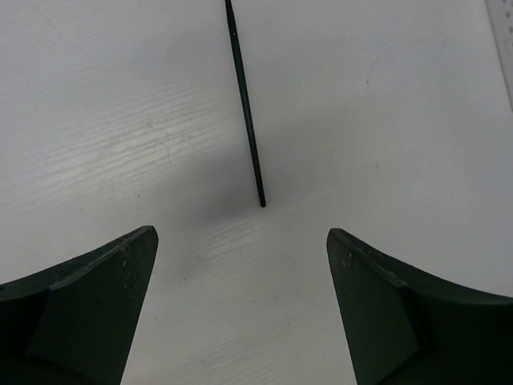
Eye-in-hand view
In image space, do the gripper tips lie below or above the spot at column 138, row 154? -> Below
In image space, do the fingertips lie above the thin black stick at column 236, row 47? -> No
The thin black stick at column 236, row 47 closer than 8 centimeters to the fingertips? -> No
